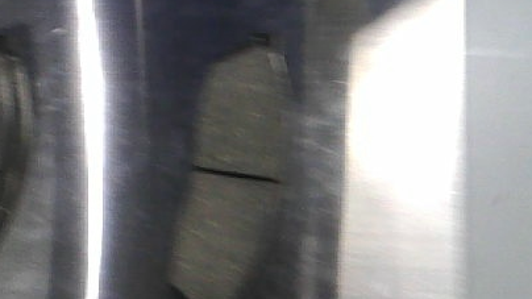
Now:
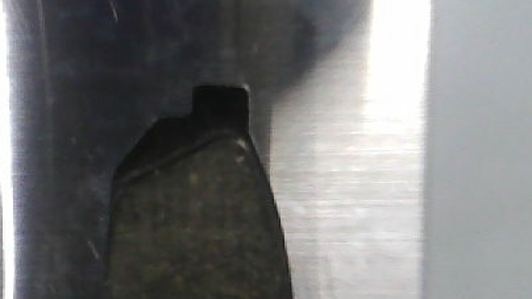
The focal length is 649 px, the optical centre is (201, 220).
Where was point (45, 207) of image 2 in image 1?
[169, 112]
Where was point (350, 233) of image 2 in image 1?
[401, 133]
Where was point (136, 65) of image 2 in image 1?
[241, 9]
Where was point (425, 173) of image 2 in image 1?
[461, 87]
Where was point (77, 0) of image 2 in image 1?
out of view
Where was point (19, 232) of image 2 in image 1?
[148, 131]
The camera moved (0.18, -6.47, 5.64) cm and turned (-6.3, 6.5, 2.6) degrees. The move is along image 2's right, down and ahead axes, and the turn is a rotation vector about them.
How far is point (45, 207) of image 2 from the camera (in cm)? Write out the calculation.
Same point in image 1: (169, 112)
Lens distortion: small
Corrected for the turn = (169, 112) rotated by (6.3, -6.5, -2.6) degrees = (86, 38)
Shift in y = 38 - 207 = -169 px
Pixels from centre = 38 - 220 = -182 px
Depth = (focal length * move down - pixels from centre * move ahead) / shift = (649 * (-6.47) - (-182) * 5.64) / (-169) = (-4199.03 - (-1026.48)) / (-169) = -3172.55 / (-169) = 18.8 cm
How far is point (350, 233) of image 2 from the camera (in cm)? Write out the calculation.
Same point in image 1: (401, 133)
Lens distortion: small
Corrected for the turn = (401, 133) rotated by (6.3, -6.5, -2.6) degrees = (320, 55)
Shift in y = 55 - 233 = -178 px
Pixels from centre = 55 - 220 = -165 px
Depth = (focal length * move down - pixels from centre * move ahead) / shift = (649 * (-6.47) - (-165) * 5.64) / (-178) = (-4199.03 - (-930.6)) / (-178) = -3268.43 / (-178) = 18.4 cm
